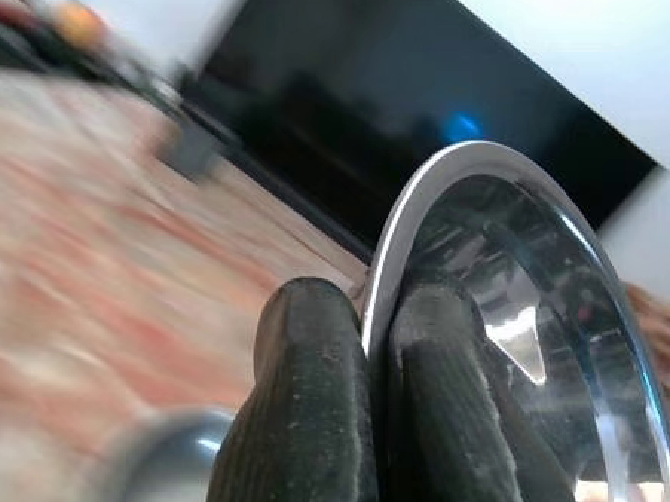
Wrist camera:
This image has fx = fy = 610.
point (91, 431) depth value = 11.8 in.
point (28, 158) depth value = 20.5 in.
point (624, 401) depth value = 7.2 in.
point (167, 175) depth value = 28.7 in.
point (119, 456) depth value = 9.9 in.
point (164, 340) depth value = 16.4 in.
point (173, 306) distance from viewpoint = 18.2 in.
